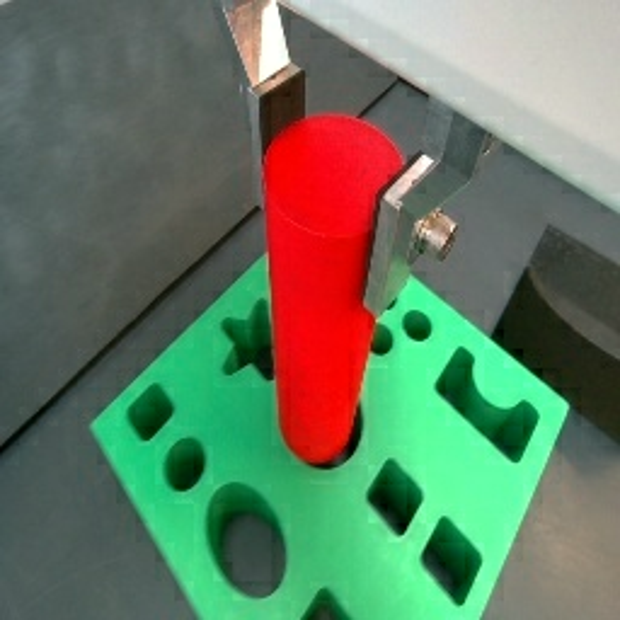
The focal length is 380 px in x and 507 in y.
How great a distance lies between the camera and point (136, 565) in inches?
10.25

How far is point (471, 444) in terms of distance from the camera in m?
0.245

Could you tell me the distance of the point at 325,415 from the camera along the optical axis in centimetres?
19.3

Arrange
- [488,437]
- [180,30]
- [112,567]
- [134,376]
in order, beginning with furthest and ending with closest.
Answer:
1. [180,30]
2. [134,376]
3. [488,437]
4. [112,567]

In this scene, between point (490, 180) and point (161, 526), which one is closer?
point (161, 526)

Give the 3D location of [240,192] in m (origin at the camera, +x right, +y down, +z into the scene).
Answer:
(-0.067, -0.098, 0.412)

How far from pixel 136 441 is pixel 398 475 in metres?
0.172

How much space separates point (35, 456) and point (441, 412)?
1.021 feet

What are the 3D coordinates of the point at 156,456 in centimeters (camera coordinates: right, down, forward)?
(-9.5, 7.0, 24.4)

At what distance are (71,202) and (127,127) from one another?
0.072 meters

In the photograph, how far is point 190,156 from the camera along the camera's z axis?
1.242 ft

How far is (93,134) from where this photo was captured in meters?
0.329

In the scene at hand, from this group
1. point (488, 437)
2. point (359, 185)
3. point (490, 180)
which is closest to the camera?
point (359, 185)

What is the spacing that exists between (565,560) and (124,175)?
0.418 m

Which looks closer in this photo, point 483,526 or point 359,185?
point 359,185

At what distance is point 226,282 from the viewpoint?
377 mm

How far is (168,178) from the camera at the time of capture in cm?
36.6

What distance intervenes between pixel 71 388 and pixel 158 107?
20.9 centimetres

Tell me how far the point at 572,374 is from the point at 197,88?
0.391 metres

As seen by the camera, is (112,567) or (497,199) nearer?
(112,567)

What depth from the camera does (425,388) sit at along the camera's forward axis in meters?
0.264

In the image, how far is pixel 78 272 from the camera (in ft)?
1.060

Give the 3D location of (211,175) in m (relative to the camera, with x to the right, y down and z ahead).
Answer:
(-0.094, -0.107, 0.393)
